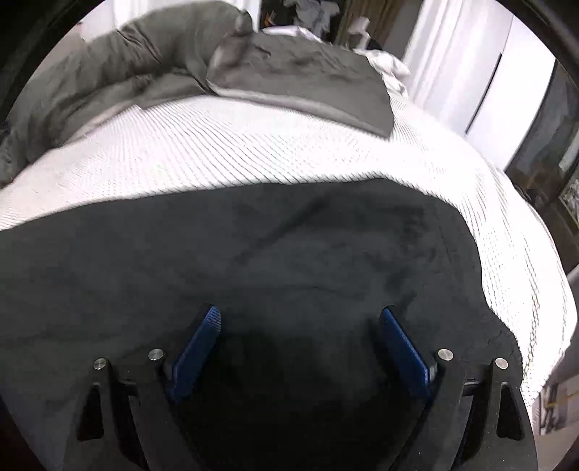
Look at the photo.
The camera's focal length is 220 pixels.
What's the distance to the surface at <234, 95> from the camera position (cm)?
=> It's roughly 43.6 cm from the lens.
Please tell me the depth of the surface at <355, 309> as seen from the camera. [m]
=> Somewhere near 0.140 m.
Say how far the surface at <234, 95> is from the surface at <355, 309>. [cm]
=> roughly 55.0 cm
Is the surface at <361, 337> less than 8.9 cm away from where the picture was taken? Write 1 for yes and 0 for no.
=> 0
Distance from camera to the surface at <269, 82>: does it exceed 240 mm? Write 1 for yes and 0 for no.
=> 1
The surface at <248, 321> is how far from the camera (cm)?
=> It's roughly 12.7 cm from the lens.
